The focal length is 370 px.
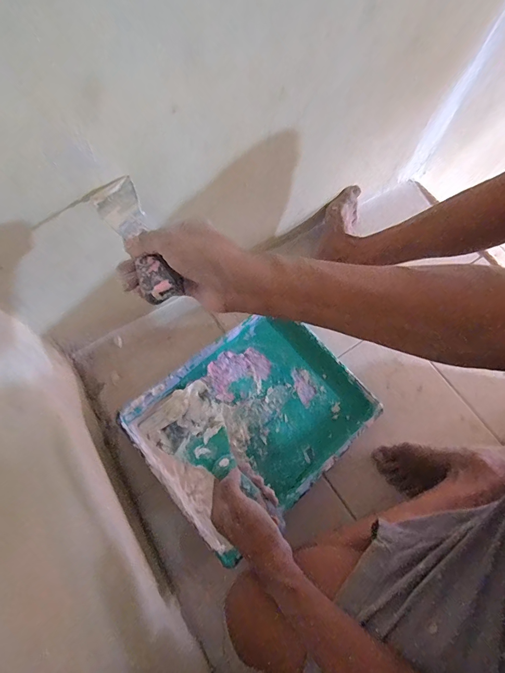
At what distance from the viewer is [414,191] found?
82.5 cm

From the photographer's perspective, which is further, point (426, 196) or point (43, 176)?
point (426, 196)

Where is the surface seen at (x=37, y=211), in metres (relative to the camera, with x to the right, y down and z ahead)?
(-0.231, -0.135, 0.397)

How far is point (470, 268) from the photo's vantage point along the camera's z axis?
0.272 metres

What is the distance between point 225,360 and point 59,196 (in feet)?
1.202

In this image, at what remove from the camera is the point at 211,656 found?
51.8cm

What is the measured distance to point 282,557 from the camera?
0.370 metres

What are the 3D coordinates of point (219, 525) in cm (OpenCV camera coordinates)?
(-3.6, 21.0, 41.0)

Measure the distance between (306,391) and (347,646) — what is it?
14.66 inches

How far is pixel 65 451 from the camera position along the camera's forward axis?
436mm

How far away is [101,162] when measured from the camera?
1.273ft

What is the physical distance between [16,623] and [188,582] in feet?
1.295

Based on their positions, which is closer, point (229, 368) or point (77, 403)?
point (77, 403)

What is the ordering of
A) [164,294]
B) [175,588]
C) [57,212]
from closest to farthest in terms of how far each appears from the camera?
[164,294] < [57,212] < [175,588]

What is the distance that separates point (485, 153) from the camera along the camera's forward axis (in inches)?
42.79

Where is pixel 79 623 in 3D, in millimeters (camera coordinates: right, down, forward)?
(-136, 226, 291)

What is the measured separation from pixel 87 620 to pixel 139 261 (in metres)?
0.299

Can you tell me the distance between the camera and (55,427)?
1.469 ft

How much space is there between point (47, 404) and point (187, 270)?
0.980 feet

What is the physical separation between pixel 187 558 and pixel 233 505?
28.5 cm

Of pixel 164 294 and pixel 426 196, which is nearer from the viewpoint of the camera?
pixel 164 294

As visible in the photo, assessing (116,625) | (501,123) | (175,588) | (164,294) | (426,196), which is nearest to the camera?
(164,294)

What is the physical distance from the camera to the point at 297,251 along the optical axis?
29.77 inches
